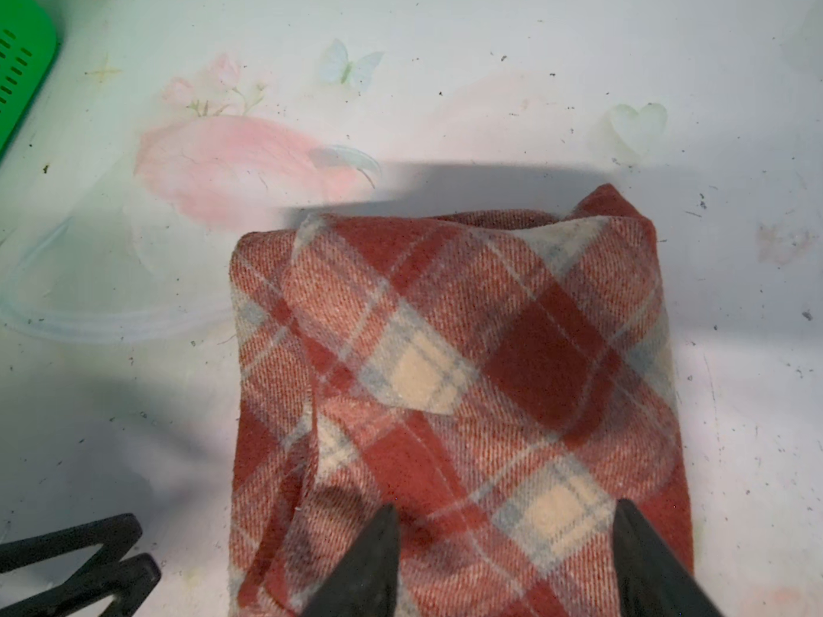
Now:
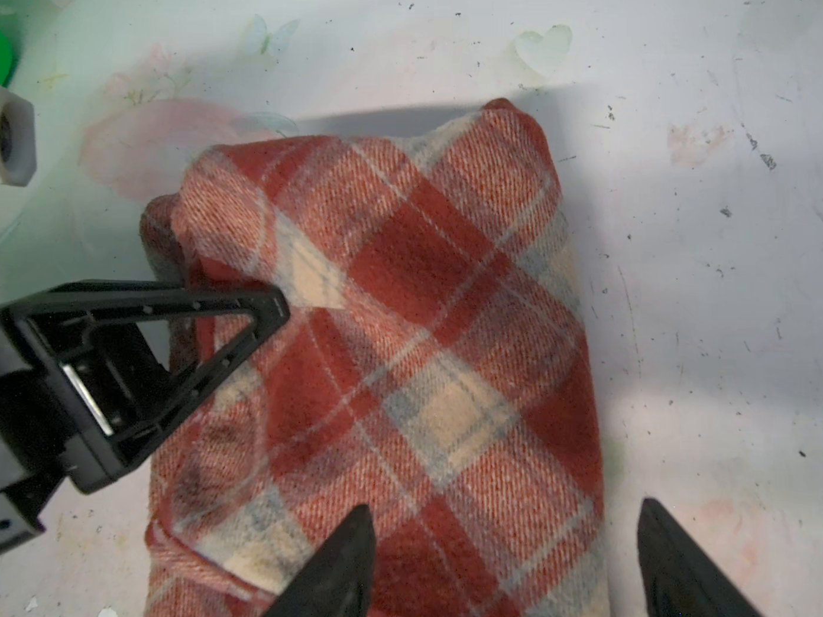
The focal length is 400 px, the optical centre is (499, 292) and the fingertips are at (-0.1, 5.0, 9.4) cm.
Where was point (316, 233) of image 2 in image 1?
[451, 327]
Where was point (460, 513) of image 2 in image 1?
[564, 598]
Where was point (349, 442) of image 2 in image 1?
[464, 543]
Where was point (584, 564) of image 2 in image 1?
out of view
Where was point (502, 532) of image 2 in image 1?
out of view
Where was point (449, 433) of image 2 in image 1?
[552, 526]
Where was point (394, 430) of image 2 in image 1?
[503, 539]
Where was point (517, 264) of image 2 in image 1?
[625, 361]
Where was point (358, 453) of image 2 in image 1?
[472, 558]
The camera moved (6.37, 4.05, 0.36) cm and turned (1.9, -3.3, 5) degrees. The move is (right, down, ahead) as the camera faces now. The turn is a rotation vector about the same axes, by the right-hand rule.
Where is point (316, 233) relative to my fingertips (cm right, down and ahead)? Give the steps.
Match in image 1: (451, 327)
Lens distortion: small
Corrected for the turn = (451, 327) rotated by (-1.9, 3.3, -5) degrees = (478, 343)
Disparity in x = 478 - 316 = 162 px
Pixels from centre = 478 - 499 = -21 px
Depth = (focal length × move right - pixels from centre × move ahead) / disparity = (400 × 6.37 - (-21) × 0.36) / 162 = (2548 - (-7.56)) / 162 = 2555.56 / 162 = 15.8 cm
Right of the camera = (x - centre x) × depth / focal length = (316 - 499) × 15.8 / 400 = -7.2 cm
Down from the camera = (y - centre y) × depth / focal length = (233 - 292) × 15.8 / 400 = -2.3 cm
Offset = (right, down, depth) - fingertips = (-7.2, -2.3, 15.8) - (-0.1, 5.0, 9.4) = (-7.1, -7.3, 6.4) cm
Between the fingers? no
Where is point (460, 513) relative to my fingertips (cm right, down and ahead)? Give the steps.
Match in image 1: (564, 598)
Lens distortion: small
Corrected for the turn = (564, 598) rotated by (-1.9, 3.3, -5) degrees = (618, 616)
Disparity in x = 618 - 460 = 158 px
Pixels from centre = 618 - 499 = 119 px
Depth = (focal length × move right - pixels from centre × move ahead) / disparity = (400 × 6.37 - 119 × 0.36) / 158 = (2548 - 42.84) / 158 = 2505.16 / 158 = 15.9 cm
Right of the camera ≈ -1.6 cm
Down from the camera ≈ 8.2 cm
Offset = (right, down, depth) - fingertips = (-1.6, 8.2, 15.9) - (-0.1, 5.0, 9.4) = (-1.5, 3.2, 6.5) cm
Between the fingers? no
